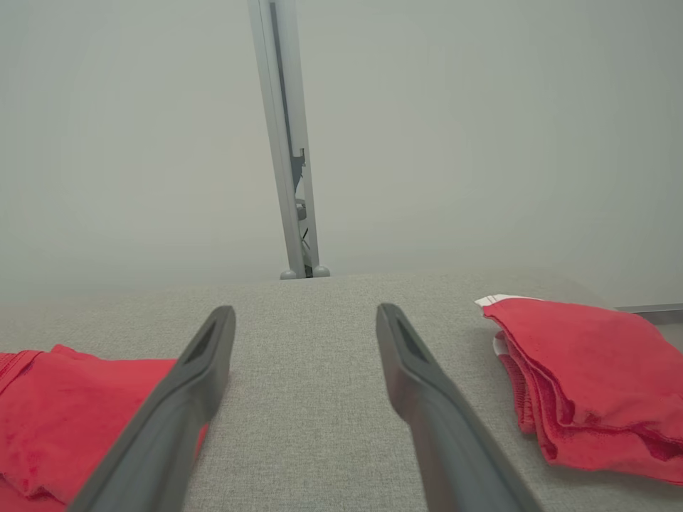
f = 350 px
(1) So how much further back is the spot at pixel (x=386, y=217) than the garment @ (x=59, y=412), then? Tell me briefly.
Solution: 54 cm more distance.
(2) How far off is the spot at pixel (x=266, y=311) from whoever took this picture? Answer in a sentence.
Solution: It's 42 cm away.
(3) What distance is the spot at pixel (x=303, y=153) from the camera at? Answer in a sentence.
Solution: That's 73 cm.
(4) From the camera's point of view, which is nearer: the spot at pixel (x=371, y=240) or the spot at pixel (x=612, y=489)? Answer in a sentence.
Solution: Pretty sure it's the spot at pixel (x=612, y=489).
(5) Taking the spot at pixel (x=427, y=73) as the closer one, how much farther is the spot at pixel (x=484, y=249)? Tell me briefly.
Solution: by 13 cm
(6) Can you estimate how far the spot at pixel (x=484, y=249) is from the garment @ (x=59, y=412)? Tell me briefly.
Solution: Roughly 79 cm in a straight line.
